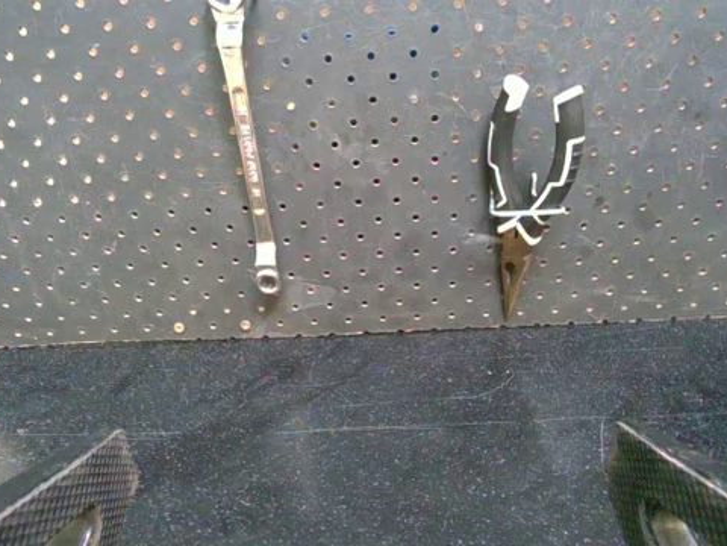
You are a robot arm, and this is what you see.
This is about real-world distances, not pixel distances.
The direct distance between the spot at pixel (347, 483) and the spot at pixel (430, 376) works out to 10.0 cm.
Comparing the spot at pixel (324, 293) and the spot at pixel (282, 460), the more distant object is the spot at pixel (324, 293).
The spot at pixel (282, 460) and the spot at pixel (324, 293) sit about 12.7 cm from each other.
The Euclidean distance from the spot at pixel (374, 299) to the spot at pixel (129, 281) measures 18.3 cm.
The spot at pixel (129, 281) has a depth from the camera of 36.2 cm.
Measured from the camera, the spot at pixel (430, 376) is 33.8 cm away.
From the lens, the spot at pixel (347, 483) is about 26.6 cm away.
